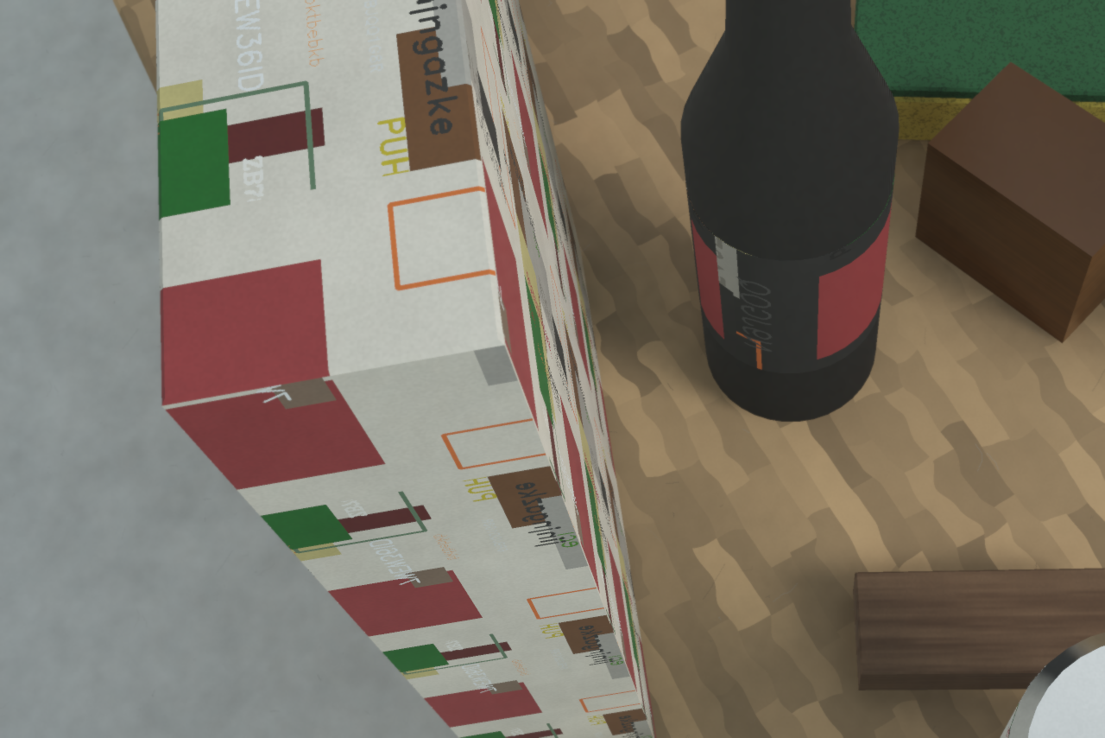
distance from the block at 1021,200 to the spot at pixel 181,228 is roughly 32.5 centimeters
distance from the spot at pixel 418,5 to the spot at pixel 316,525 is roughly 9.7 centimeters
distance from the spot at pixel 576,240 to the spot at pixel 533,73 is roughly 10.2 centimeters
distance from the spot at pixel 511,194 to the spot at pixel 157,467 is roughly 102.9 centimeters
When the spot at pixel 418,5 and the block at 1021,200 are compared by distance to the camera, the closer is the spot at pixel 418,5.
